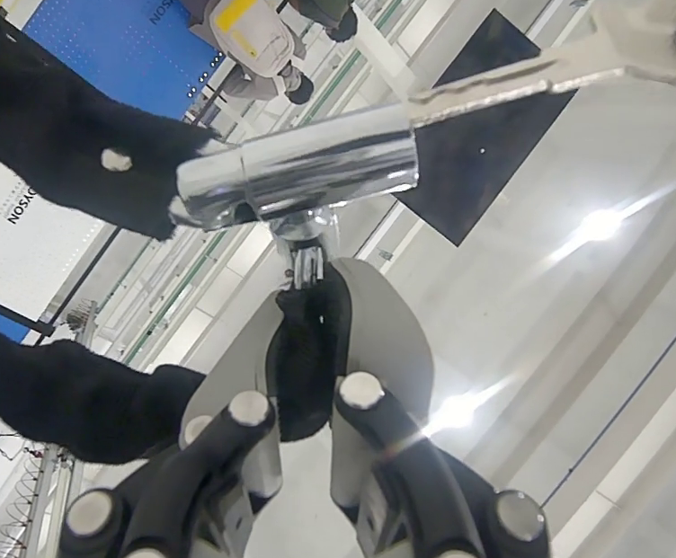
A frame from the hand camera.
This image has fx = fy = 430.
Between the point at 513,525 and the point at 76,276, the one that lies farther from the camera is the point at 76,276.
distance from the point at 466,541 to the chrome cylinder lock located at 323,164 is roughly 0.08 m
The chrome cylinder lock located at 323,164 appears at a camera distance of 0.10 m.
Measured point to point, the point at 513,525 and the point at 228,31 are 2.35 m apart.
